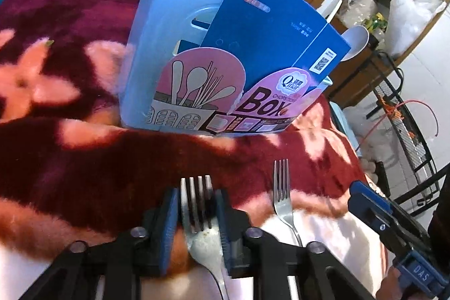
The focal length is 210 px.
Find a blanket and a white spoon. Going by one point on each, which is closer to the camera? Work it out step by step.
Blanket: at (40, 169), depth ≈ 9.1 cm
White spoon: at (226, 91), depth ≈ 12.3 cm
Comparison: 9.1 < 12.3
Answer: blanket
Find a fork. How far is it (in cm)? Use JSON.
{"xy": [204, 241], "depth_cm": 10.9}
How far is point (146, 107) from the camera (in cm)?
12.7
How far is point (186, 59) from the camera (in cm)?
10.0
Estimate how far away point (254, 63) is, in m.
0.11
